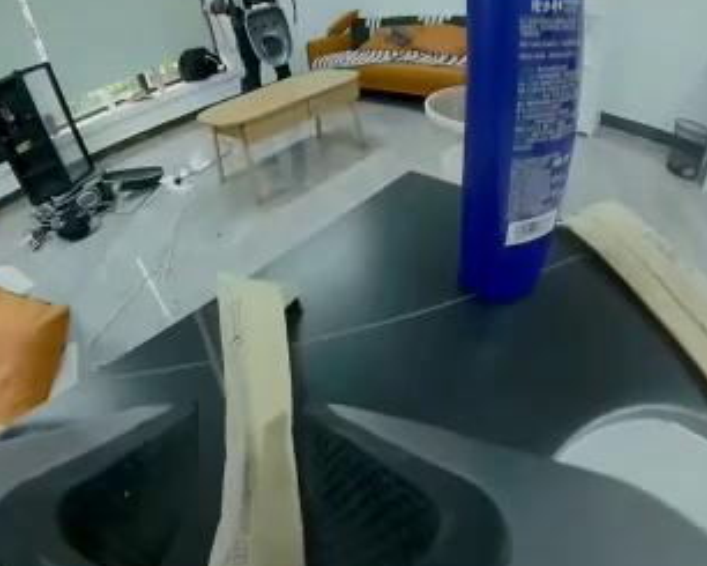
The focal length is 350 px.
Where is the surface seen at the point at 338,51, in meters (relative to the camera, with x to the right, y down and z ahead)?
(-0.031, -2.245, 3.023)

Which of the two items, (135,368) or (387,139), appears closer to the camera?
(135,368)

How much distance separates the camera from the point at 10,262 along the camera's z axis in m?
1.526

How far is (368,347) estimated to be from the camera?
20.8 centimetres

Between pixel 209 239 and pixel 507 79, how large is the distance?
5.428 ft

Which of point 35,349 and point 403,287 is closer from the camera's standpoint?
point 403,287

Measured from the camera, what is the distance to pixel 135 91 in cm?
277.5

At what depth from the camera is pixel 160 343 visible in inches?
8.42

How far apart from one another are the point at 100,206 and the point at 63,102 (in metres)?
1.198

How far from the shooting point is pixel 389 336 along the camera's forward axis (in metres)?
0.213

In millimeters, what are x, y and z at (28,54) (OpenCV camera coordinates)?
(-2825, -2077, 1808)

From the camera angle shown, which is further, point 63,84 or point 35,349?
point 63,84

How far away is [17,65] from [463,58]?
3837mm

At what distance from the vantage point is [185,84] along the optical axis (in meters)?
3.000

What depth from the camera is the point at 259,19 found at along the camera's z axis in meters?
2.002

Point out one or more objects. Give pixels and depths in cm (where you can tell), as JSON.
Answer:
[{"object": "blue bottle", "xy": [521, 93], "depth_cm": 14.3}, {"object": "packet", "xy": [250, 544]}]

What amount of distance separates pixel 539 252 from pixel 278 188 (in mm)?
1855

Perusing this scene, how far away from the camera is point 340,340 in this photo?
8.34 inches
